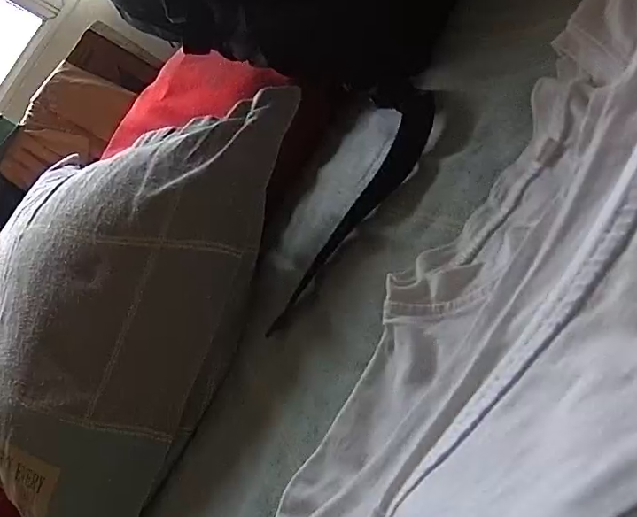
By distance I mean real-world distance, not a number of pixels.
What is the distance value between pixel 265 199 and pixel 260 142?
0.225 feet

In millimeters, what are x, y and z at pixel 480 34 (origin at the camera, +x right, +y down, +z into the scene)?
(124, -165, 459)

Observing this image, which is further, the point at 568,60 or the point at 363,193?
the point at 363,193

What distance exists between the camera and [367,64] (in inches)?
20.49

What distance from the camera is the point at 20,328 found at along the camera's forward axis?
573 millimetres

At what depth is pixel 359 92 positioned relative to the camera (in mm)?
602

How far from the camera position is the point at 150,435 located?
1.583 feet

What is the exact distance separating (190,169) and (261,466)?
0.857ft

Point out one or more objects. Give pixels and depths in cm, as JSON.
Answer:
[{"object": "white garment", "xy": [592, 247], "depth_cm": 24.1}, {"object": "grey checked pillow", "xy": [122, 318], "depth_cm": 50.7}]

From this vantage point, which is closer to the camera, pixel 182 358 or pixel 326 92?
pixel 182 358

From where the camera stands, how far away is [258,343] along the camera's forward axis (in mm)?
489

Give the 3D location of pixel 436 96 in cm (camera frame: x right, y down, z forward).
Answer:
(8.9, -11.9, 47.1)

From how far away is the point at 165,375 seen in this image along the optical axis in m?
0.492

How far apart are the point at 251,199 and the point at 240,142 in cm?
4.7

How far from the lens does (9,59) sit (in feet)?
7.085

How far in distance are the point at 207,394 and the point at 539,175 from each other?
31.0 centimetres

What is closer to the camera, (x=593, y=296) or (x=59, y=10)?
(x=593, y=296)

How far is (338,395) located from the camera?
35.6cm
